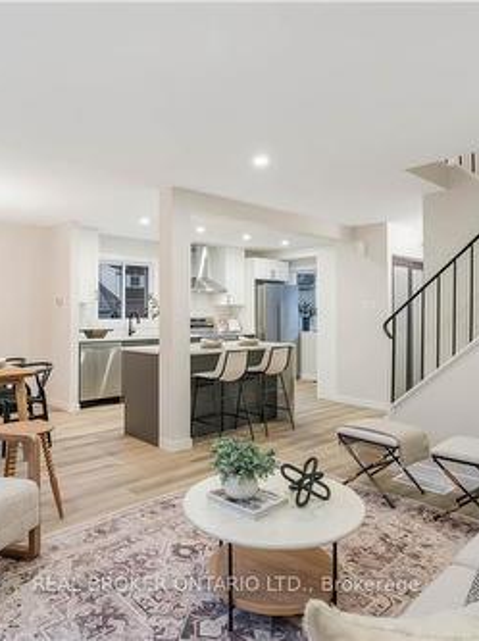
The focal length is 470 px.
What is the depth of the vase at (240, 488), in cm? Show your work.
Edges: (221, 487), (259, 487)
Physical size: about 17.0 cm
Size in the image = 259 - 221 = 38 px
Distance = focal length * physical size / size in the image = 470 * 17.0 / 38 = 210.3 cm
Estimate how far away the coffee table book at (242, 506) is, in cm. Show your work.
Edges: (208, 497), (286, 498)
Physical size: about 34.5 cm
Size in the image = sqrt((286 - 208)^2 + (498 - 497)^2) = 78 px
Distance = focal length * physical size / size in the image = 470 * 34.5 / 78 = 207.9 cm
